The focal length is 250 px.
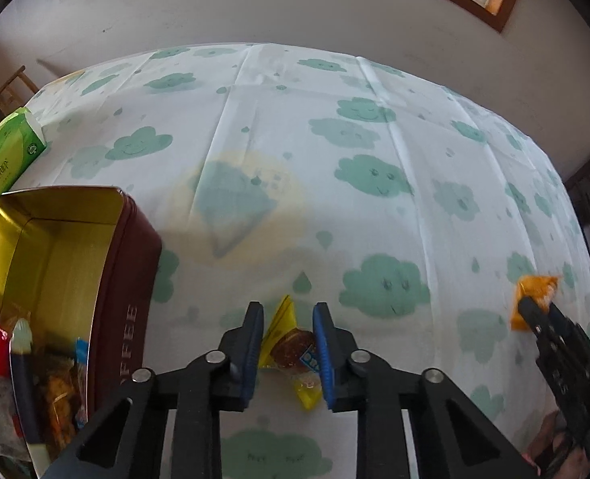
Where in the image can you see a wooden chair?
(2, 95)

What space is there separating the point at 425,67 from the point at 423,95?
0.815 metres

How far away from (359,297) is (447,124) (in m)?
0.278

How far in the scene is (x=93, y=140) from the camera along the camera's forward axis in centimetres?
17.9

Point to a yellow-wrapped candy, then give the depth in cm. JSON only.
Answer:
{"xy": [290, 345], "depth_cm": 11.0}

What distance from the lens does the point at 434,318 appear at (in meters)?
0.145

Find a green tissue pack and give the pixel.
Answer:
(7, 161)

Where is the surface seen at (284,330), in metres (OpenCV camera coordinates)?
(-0.005, 0.046, 0.120)

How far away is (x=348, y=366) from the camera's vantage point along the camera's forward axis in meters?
0.076

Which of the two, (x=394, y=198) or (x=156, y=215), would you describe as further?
(x=394, y=198)

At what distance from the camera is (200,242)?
148mm

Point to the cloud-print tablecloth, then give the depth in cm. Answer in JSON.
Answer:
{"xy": [330, 167], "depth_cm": 18.9}

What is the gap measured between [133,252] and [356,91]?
28.3cm

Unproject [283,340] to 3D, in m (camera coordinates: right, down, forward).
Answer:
(-0.005, 0.049, 0.112)

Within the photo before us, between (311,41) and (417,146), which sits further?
(311,41)

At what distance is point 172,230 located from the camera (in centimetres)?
14.9

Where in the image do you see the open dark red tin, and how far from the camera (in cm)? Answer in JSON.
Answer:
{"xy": [128, 263], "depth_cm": 10.2}

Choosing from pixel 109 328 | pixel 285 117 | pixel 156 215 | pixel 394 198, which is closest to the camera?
pixel 109 328

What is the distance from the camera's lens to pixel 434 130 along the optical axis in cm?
24.5

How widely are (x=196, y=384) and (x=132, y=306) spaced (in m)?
0.069

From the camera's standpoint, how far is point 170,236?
0.147 metres

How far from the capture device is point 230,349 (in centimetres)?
8.3
